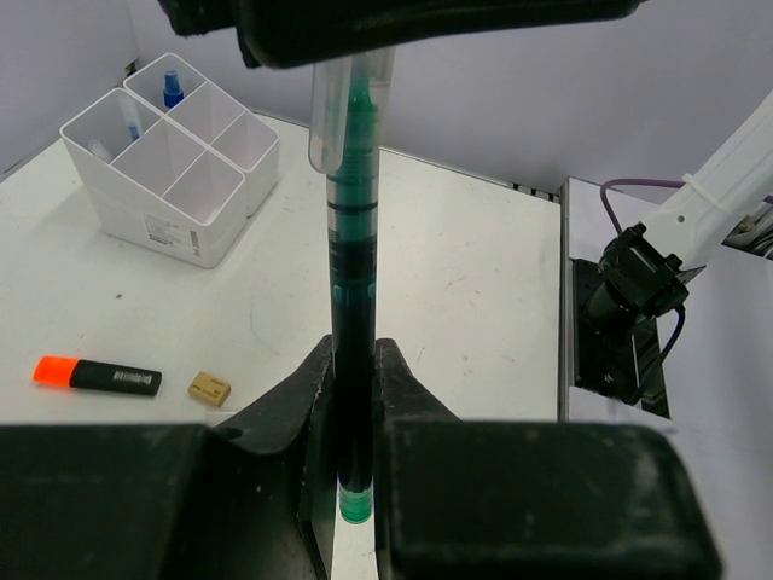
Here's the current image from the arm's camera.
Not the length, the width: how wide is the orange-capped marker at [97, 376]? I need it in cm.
approximately 2.6 centimetres

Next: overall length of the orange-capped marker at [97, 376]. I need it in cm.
approximately 10.9 centimetres

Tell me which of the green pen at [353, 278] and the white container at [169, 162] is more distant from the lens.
the white container

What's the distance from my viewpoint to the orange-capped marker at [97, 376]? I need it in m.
approximately 0.427 metres

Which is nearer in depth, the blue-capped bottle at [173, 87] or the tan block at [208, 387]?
the tan block

